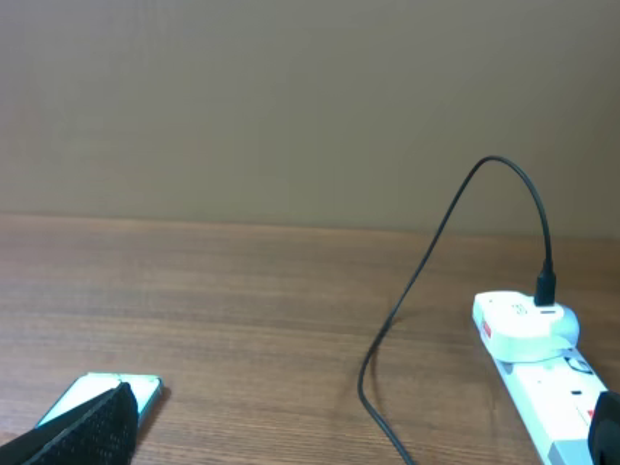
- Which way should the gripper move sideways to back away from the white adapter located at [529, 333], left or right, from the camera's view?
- Left
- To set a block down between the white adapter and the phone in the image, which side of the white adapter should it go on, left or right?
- Left
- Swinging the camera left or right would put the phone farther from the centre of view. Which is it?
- Right
